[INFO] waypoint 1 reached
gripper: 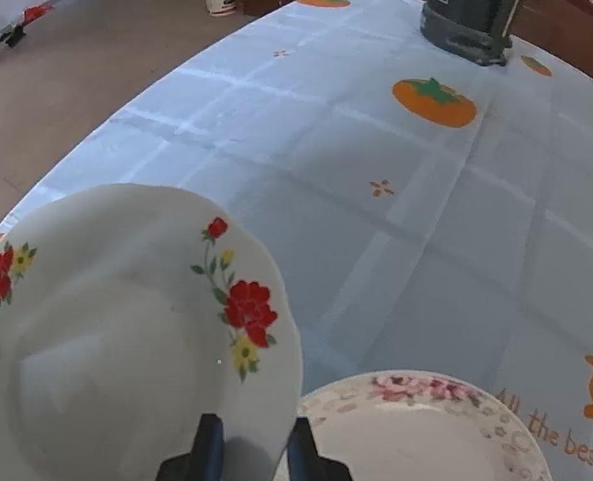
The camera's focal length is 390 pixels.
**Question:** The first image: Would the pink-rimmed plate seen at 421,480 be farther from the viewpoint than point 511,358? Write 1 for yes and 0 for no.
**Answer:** 0

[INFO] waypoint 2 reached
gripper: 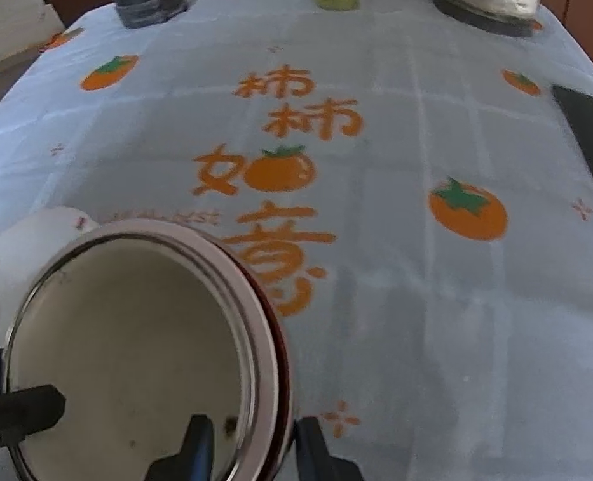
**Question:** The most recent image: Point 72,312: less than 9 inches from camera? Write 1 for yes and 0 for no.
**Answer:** 1

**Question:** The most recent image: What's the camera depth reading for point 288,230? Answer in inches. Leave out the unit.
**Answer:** 10.9

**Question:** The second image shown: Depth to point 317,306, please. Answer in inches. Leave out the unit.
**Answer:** 9.5

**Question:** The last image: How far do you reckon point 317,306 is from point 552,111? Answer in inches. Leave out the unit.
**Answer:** 13.5

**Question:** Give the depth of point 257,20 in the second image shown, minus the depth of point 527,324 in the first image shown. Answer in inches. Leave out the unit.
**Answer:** 10.2

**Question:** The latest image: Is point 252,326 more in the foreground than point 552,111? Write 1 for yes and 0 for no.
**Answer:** 1

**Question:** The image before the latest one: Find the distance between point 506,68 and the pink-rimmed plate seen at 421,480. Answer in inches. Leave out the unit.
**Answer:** 20.3

